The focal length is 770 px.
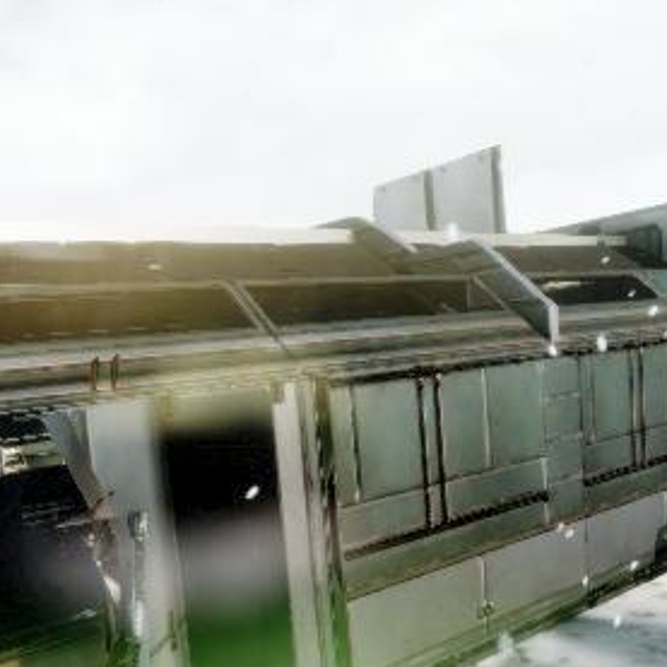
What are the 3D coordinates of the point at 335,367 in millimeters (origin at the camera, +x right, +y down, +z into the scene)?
(-15, 322, 6723)

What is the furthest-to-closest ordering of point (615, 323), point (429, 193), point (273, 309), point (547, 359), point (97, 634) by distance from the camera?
1. point (429, 193)
2. point (273, 309)
3. point (615, 323)
4. point (97, 634)
5. point (547, 359)

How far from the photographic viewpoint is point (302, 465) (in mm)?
6157

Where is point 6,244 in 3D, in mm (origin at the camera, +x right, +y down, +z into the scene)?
(-3201, -855, 7336)

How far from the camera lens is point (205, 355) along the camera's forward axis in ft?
19.8

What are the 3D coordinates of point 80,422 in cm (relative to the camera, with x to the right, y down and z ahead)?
(-133, 47, 387)

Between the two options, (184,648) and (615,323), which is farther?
(615,323)

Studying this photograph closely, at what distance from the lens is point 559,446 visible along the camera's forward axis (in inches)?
331

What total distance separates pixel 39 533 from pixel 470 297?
27.3 ft

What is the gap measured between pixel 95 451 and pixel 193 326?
932 cm

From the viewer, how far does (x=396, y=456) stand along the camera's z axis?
6702 millimetres

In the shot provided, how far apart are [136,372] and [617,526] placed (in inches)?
244

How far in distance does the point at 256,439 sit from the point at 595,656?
4.13 metres

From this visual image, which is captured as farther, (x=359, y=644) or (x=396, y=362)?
(x=396, y=362)

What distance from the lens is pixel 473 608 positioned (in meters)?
7.28

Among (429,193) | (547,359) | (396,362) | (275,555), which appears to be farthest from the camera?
(429,193)

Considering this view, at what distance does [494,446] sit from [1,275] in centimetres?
491

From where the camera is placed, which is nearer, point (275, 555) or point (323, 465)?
point (275, 555)

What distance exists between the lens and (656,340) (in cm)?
991

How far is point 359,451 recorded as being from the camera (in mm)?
6408

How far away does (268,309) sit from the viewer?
40.1ft

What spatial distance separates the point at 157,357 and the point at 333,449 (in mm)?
1595

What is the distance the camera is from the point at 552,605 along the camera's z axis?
8.18m
